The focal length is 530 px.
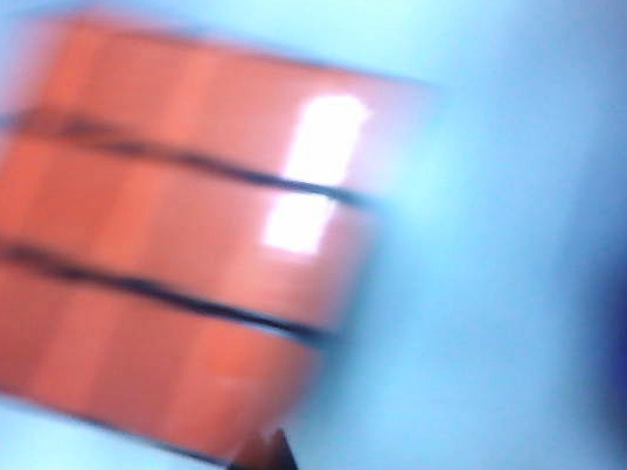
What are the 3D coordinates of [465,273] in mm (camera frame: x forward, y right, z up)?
(127, 36, -9)

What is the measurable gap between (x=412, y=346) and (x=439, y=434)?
0.020m

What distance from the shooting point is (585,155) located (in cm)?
13.0

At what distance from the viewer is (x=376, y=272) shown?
130 mm

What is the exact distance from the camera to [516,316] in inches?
4.90

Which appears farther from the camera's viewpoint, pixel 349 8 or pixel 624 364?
pixel 349 8

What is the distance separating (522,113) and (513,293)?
0.045 meters

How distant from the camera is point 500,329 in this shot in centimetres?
12.4

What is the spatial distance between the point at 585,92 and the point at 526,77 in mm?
15

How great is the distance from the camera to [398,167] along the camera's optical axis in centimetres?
13.4

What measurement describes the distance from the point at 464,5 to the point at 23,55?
0.402 ft

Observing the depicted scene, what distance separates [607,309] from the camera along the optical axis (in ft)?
0.403

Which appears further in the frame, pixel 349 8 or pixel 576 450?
pixel 349 8

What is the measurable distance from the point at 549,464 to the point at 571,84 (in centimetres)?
9.1

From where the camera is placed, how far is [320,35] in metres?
0.143

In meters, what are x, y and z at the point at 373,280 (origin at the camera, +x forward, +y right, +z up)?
(0.129, 0.015, -0.011)

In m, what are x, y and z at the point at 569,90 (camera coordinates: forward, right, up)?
(0.133, 0.064, 0.036)

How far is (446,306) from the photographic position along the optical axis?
0.415ft

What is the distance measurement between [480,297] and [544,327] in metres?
0.016

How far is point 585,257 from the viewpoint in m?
0.125
